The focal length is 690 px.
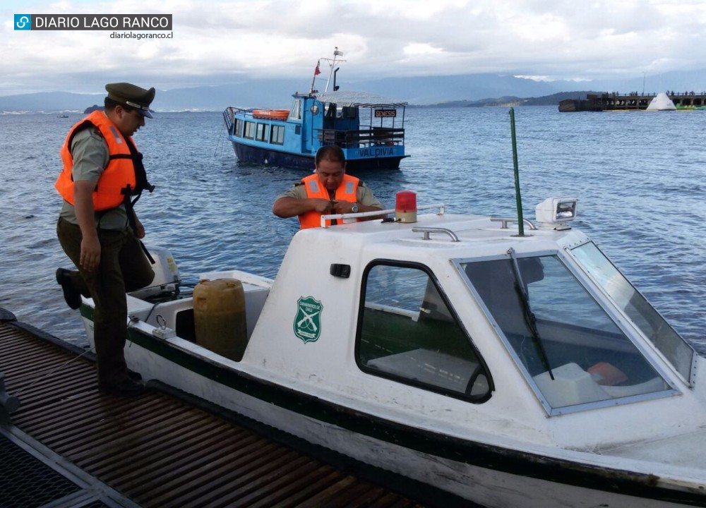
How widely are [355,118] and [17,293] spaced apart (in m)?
22.9

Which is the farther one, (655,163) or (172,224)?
(655,163)

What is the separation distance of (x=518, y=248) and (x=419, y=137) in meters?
57.3

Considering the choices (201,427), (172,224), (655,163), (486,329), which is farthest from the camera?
(655,163)

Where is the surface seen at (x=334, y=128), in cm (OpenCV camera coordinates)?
(-81, -562, 3080)

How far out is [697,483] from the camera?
261 centimetres

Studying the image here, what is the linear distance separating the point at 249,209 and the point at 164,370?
17358mm

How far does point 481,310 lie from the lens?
10.8 feet

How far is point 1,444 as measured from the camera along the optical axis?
4.41 m

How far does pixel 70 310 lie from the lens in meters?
10.5

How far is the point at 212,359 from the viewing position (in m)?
4.58

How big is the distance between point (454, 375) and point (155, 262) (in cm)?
391

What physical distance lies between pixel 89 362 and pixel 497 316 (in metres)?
4.04

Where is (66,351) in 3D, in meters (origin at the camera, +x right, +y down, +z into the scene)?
(-2.65, 0.90, 6.34)

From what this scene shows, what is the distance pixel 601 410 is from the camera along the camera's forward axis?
3178 millimetres

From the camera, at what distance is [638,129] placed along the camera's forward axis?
6097 centimetres

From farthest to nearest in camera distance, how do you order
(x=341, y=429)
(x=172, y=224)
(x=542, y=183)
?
(x=542, y=183) → (x=172, y=224) → (x=341, y=429)

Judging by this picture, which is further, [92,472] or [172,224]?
[172,224]

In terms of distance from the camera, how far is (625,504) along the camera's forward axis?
285 cm

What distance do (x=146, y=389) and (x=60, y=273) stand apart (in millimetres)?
1098

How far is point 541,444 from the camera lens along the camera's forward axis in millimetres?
3074

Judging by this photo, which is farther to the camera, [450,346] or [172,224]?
[172,224]

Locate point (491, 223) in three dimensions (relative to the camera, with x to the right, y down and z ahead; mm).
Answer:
(890, -197, 4402)
